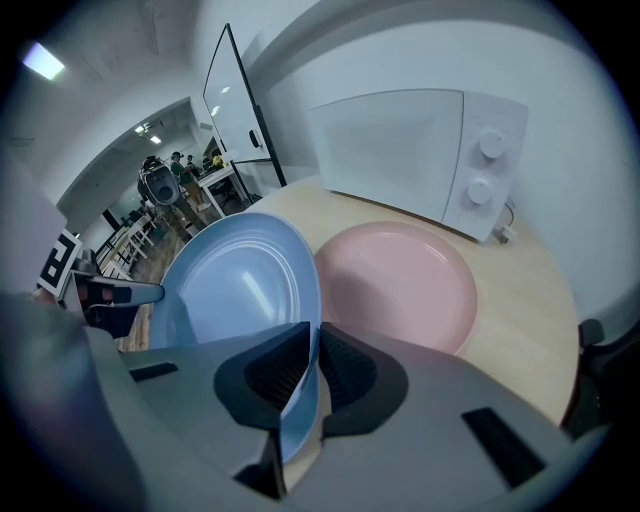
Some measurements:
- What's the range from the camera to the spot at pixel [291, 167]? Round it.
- Around 126 cm
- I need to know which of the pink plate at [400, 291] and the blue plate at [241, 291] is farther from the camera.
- The pink plate
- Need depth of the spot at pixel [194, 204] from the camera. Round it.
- Around 308 cm
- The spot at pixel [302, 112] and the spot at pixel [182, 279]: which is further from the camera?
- The spot at pixel [302, 112]
